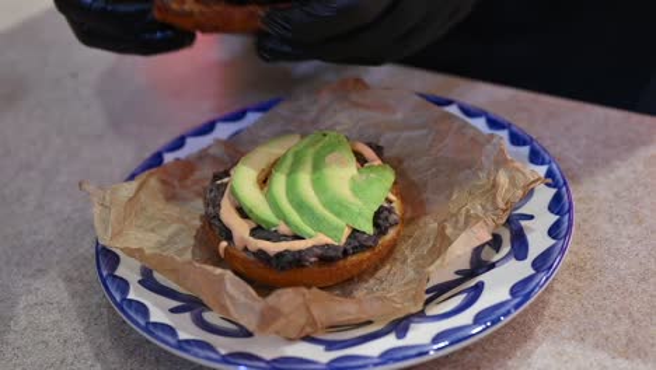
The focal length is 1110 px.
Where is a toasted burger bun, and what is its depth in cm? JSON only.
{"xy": [318, 268], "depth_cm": 61.9}
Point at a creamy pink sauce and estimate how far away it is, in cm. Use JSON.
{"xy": [282, 227], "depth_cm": 62.9}
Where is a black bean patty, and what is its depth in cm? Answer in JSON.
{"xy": [306, 254], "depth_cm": 61.5}
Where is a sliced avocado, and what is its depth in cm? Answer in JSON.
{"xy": [309, 195], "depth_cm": 64.0}
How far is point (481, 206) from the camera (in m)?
0.650
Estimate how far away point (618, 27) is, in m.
0.850
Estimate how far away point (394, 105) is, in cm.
74.0
